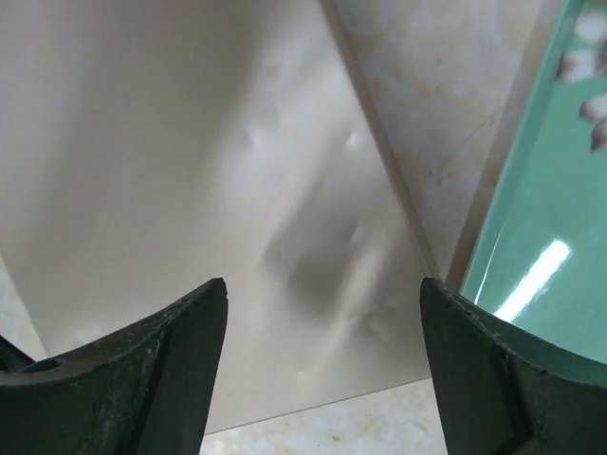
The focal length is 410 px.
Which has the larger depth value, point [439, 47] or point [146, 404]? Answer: point [439, 47]
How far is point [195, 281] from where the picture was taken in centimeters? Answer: 18.9
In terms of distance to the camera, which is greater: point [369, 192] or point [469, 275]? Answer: point [469, 275]
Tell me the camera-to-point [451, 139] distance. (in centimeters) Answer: 21.0
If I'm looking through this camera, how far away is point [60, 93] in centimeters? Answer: 19.4
